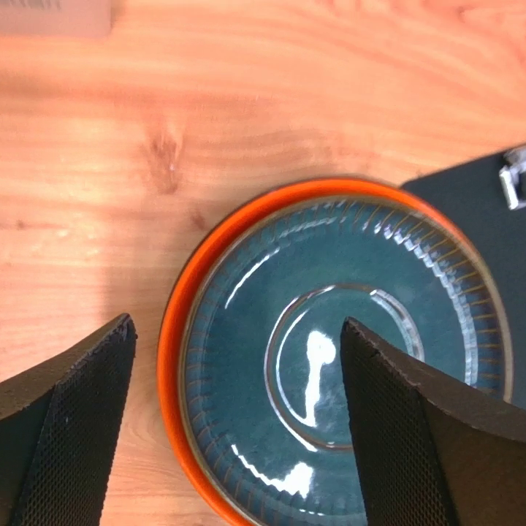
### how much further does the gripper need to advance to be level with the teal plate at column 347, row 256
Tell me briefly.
Looks like 4.8 cm.

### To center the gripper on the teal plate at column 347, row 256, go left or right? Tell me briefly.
Looks like right.

